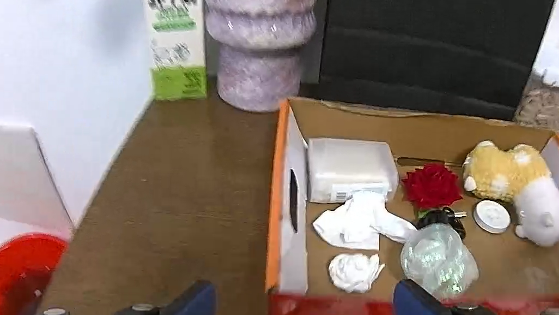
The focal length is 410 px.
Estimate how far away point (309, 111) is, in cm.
41.6
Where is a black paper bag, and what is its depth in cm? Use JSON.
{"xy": [441, 2], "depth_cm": 39.0}
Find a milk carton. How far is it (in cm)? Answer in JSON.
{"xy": [174, 13], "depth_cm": 43.5}
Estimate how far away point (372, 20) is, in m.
0.414
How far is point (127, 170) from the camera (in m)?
0.416
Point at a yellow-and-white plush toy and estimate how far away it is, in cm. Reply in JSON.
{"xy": [520, 188], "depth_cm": 39.1}
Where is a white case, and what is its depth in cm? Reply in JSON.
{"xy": [348, 171], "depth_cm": 38.3}
